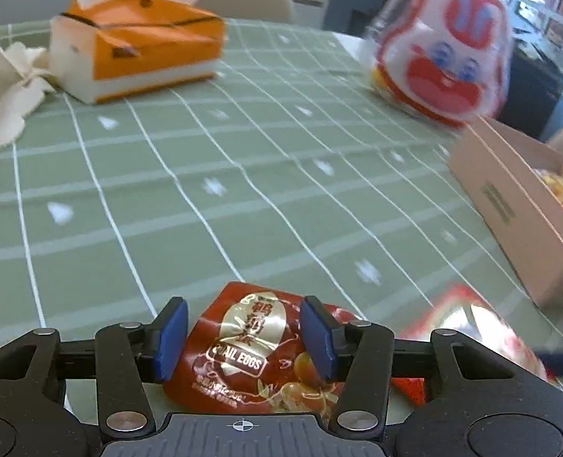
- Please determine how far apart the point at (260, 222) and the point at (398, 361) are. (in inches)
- 6.1 in
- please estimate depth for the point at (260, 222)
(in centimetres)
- 23.7 cm
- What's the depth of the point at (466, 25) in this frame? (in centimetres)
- 41.8 cm
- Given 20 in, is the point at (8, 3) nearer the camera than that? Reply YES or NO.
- NO
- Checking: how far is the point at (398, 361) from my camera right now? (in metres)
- 0.094 m
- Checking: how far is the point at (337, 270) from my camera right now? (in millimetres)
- 225 mm
